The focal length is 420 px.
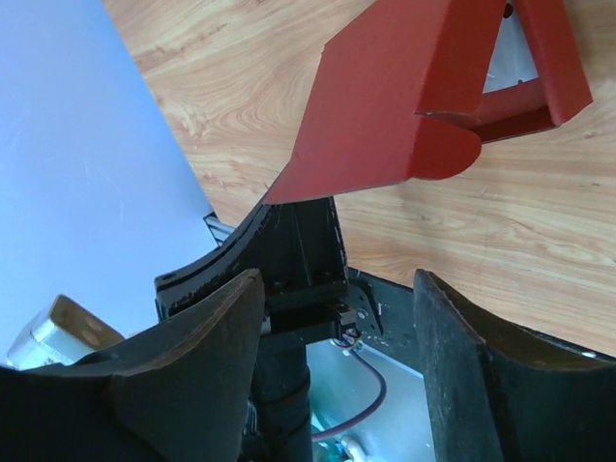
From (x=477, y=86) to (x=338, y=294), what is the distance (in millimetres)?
138

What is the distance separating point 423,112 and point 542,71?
61 millimetres

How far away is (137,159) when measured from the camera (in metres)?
0.65

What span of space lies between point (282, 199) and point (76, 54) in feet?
1.73

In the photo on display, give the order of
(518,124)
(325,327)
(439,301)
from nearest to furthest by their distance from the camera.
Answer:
(439,301) < (518,124) < (325,327)

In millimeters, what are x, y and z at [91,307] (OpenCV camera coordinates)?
(-330, 118, 657)

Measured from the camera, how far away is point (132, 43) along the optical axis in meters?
0.54

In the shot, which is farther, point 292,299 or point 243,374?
point 292,299

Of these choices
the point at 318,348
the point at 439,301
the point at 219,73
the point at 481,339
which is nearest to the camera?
the point at 481,339

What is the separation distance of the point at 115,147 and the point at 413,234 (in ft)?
1.62

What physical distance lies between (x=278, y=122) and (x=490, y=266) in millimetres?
222

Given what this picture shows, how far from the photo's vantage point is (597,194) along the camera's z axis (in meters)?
0.19

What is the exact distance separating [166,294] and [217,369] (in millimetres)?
129

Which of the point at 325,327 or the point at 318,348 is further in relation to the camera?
the point at 318,348

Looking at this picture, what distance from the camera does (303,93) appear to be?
13.01 inches

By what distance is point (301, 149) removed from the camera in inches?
8.70

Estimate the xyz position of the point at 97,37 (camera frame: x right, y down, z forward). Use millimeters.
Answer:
(-289, -267, 589)

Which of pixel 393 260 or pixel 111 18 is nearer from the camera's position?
pixel 393 260

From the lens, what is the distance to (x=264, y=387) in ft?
0.73

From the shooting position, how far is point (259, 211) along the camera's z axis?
23.3cm

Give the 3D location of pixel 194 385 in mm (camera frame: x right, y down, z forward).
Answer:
(-22, 30, 81)

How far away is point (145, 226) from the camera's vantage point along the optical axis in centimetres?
67.7

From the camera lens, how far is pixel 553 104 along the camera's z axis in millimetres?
152
